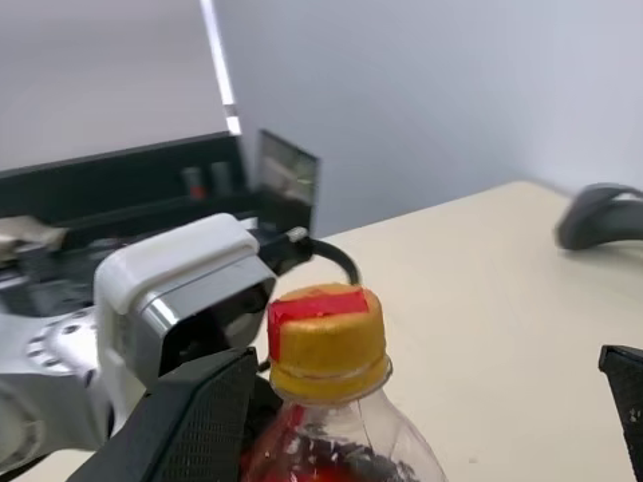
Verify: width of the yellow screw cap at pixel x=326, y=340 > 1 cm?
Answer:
yes
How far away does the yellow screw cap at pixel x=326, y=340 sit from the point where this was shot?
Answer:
Around 115 mm.
